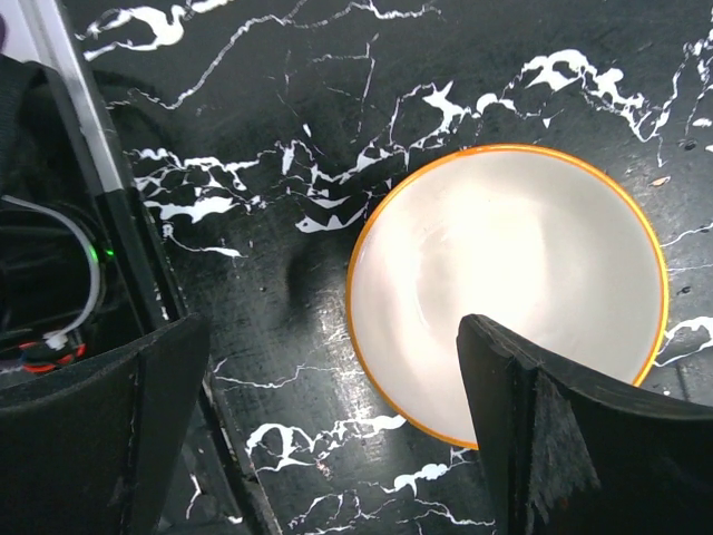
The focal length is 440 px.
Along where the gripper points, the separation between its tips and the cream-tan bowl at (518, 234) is 5.2cm.
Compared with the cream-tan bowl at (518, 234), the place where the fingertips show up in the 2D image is lower.
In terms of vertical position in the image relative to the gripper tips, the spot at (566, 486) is further down.
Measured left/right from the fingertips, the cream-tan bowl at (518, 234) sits 8.0cm right.
